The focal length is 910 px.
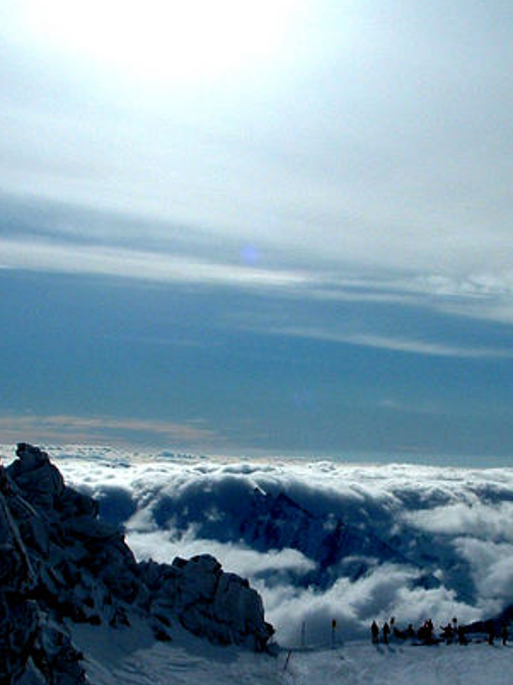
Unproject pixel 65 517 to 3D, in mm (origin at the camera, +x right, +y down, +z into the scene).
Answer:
(-11412, 10554, 54793)

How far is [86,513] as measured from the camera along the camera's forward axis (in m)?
56.1

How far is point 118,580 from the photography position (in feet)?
173

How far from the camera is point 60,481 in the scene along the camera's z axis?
5606 cm

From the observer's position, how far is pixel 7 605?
998 centimetres

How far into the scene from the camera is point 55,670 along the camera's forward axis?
29.2 metres

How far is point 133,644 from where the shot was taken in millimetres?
45085

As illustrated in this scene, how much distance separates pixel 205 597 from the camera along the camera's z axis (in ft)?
188

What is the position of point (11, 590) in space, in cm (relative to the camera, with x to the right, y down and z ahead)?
(-270, 275, 1005)

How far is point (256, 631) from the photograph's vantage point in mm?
57240

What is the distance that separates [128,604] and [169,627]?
272cm

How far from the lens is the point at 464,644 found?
5634 cm

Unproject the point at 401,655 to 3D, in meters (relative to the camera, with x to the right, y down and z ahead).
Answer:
(8.62, 18.68, 52.22)

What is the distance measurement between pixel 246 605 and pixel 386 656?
34.9ft

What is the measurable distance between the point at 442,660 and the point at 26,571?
4396 cm
